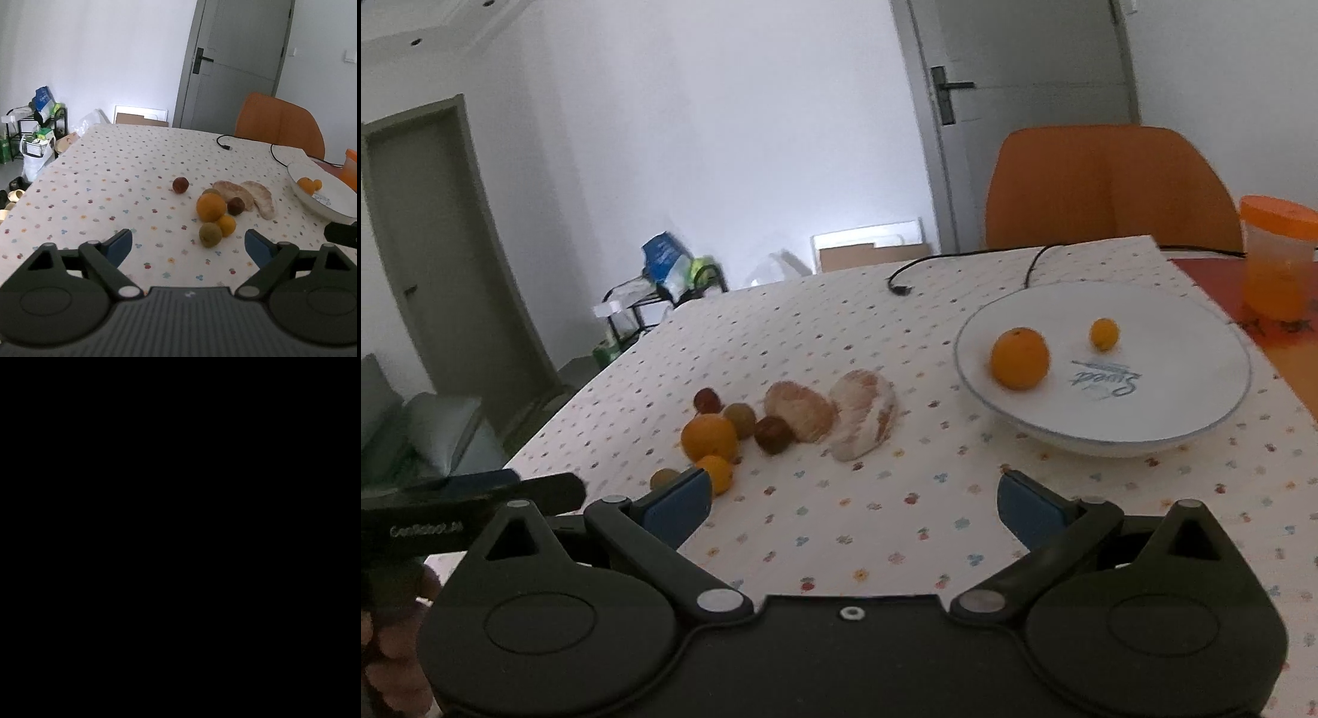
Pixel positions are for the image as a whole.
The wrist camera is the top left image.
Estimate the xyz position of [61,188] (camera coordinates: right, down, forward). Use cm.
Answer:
(-16.9, 1.4, 26.2)

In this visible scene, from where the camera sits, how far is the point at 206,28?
1.302m

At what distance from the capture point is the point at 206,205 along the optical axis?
9.58 inches

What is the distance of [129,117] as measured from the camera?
1605 mm

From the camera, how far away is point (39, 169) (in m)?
1.321

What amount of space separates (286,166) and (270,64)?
149.6 cm

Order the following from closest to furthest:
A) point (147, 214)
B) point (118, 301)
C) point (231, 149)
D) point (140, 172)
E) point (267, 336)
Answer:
point (267, 336)
point (118, 301)
point (147, 214)
point (140, 172)
point (231, 149)

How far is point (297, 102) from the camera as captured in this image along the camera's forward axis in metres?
1.309

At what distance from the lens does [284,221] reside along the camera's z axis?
27.3 cm

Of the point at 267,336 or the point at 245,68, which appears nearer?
the point at 267,336

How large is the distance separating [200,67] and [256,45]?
21.24 inches

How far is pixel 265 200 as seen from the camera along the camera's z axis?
0.965 feet

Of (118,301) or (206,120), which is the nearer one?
(118,301)

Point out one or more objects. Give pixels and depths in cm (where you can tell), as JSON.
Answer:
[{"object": "black cable", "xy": [225, 147]}, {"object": "orange chair", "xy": [279, 126], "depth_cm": 78.8}, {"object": "greenish round fruit", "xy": [209, 234], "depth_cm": 21.2}, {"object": "dark brown fruit", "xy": [236, 205], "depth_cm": 26.9}, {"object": "white plate", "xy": [337, 203], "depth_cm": 34.3}, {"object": "red fruit", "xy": [180, 185], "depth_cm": 29.5}]

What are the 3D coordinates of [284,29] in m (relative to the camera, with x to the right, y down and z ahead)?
(0.919, -1.351, 1.287)

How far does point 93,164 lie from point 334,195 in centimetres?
50.5

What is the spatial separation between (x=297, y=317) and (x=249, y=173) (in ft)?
1.230

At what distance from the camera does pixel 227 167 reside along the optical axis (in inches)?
15.84
